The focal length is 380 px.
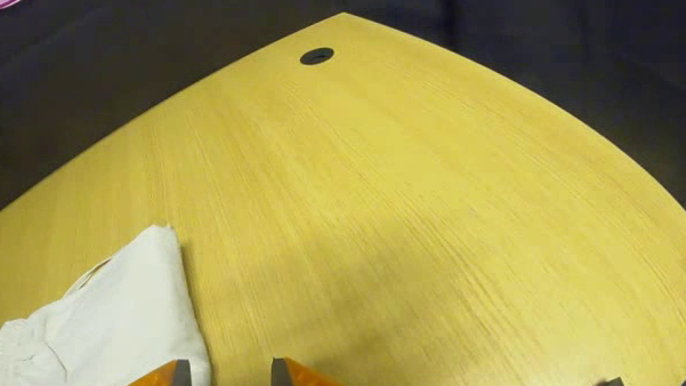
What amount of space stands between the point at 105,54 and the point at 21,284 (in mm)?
462

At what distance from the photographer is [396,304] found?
0.265m

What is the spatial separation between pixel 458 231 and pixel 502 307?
8.3 cm

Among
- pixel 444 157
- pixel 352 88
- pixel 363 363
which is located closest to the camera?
pixel 363 363

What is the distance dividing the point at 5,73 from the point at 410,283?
0.657 m

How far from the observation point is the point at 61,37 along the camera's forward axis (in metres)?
0.397

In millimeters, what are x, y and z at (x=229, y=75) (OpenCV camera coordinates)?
(-198, -253, 630)

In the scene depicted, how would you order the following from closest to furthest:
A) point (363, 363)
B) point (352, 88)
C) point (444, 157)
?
point (363, 363) → point (444, 157) → point (352, 88)

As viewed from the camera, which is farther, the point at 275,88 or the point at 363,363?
the point at 275,88

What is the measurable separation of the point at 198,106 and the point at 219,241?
1.126 feet

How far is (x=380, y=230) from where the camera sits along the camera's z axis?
318 mm

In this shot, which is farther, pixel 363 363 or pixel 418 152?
pixel 418 152

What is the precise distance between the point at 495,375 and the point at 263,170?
1.114 ft

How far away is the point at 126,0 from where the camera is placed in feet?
1.412

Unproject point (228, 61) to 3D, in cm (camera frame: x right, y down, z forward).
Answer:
(-20.8, -29.9, 65.4)

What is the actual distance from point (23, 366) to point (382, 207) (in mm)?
437

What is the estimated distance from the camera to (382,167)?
37.0 centimetres

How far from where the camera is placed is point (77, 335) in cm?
26.5

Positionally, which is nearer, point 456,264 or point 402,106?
point 456,264

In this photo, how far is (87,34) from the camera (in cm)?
42.8

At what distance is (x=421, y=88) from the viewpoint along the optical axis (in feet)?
1.460

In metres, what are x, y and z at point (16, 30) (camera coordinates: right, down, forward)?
(-0.458, -0.303, 0.332)

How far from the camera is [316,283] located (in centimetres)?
29.6
